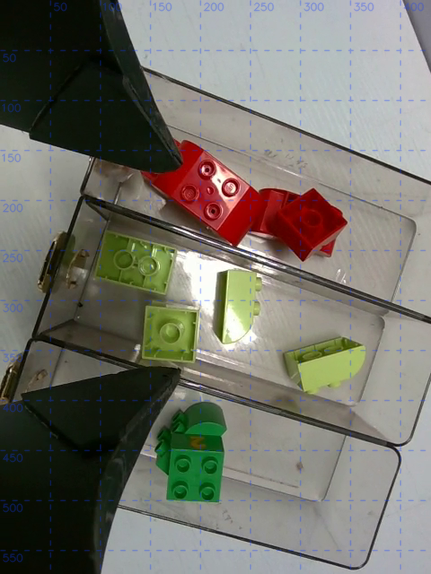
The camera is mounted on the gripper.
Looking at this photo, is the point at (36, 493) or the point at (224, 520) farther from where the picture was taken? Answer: the point at (224, 520)
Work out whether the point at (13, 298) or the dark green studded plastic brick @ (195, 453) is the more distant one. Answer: the point at (13, 298)
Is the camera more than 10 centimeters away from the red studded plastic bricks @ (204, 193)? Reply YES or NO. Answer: YES
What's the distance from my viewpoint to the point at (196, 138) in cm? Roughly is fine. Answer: ~25 centimeters
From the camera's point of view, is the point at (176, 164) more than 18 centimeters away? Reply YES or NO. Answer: NO
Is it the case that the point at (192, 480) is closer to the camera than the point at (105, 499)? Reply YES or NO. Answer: NO
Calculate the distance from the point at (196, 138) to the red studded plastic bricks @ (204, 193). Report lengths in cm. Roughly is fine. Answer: ~8 centimeters
